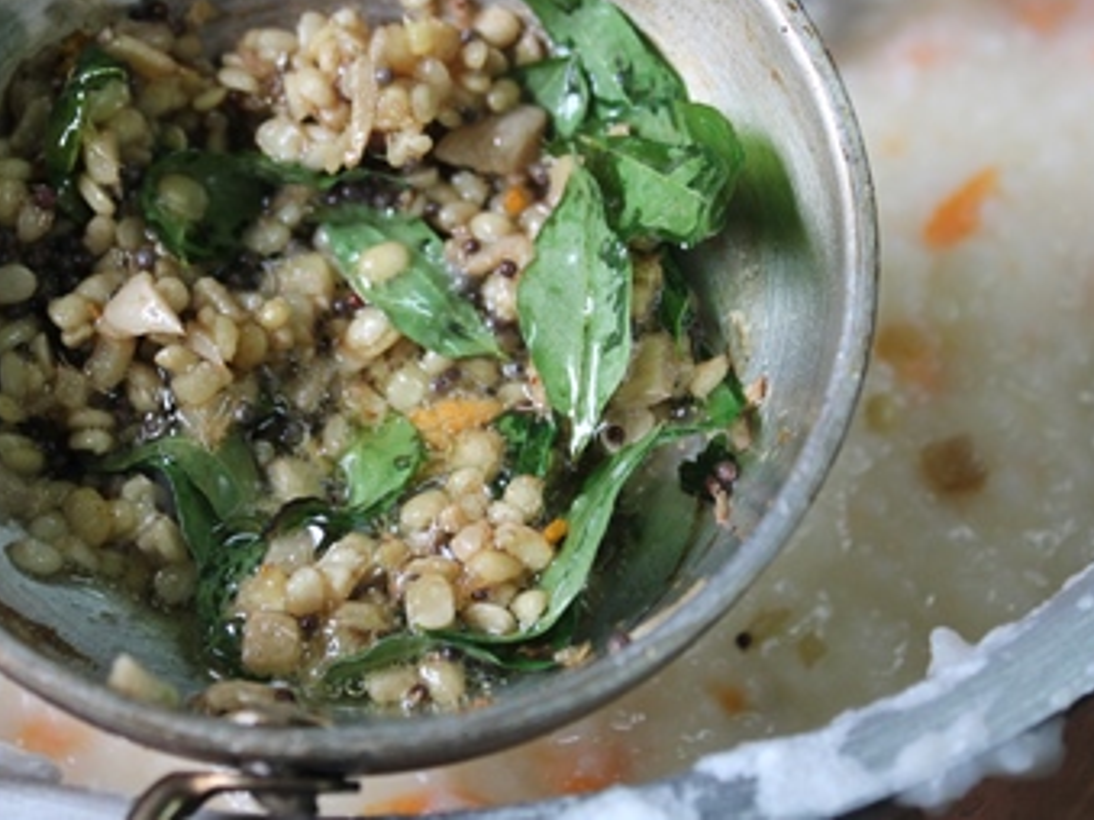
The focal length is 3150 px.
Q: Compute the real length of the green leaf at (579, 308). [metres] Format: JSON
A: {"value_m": 0.031}
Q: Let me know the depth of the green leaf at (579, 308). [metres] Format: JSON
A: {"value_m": 0.343}
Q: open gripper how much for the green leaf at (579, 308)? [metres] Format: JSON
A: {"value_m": 0.012}
